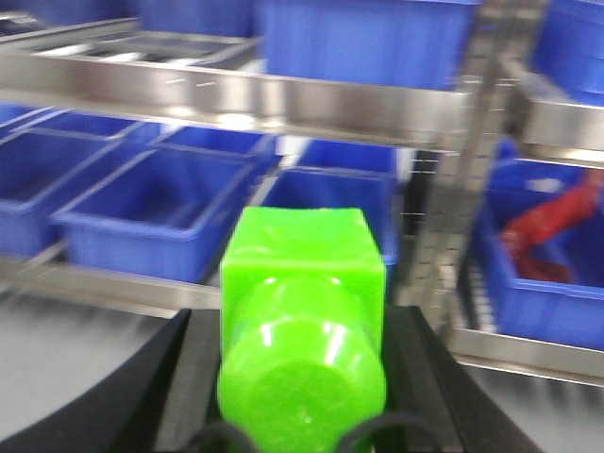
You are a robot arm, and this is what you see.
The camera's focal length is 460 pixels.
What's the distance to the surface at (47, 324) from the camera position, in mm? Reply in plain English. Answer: 1590 mm.
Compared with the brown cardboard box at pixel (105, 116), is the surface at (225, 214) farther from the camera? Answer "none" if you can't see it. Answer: none
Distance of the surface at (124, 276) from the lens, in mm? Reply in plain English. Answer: 1188 mm.
